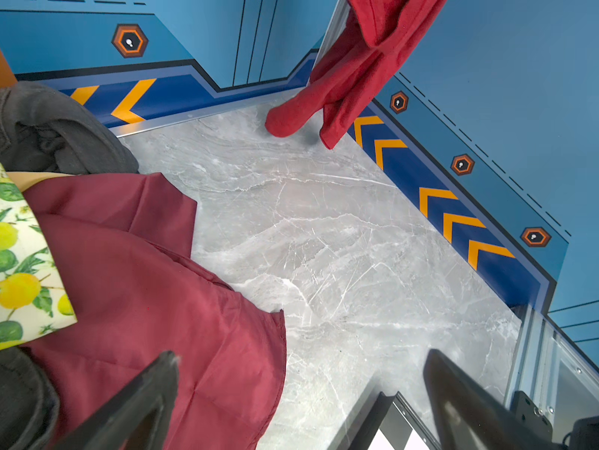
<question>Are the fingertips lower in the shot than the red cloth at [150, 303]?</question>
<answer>Yes.</answer>
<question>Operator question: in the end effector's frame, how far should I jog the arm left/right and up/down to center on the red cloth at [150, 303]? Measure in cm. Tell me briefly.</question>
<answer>Shift 14.9 centimeters left and 9.3 centimeters down.</answer>
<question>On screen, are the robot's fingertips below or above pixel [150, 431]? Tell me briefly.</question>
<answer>In the photo, the robot's fingertips are above pixel [150, 431].</answer>
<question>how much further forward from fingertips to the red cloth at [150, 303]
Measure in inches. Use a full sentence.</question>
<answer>Along the tool axis, the red cloth at [150, 303] sits beyond the tool tip by 5.0 inches.</answer>
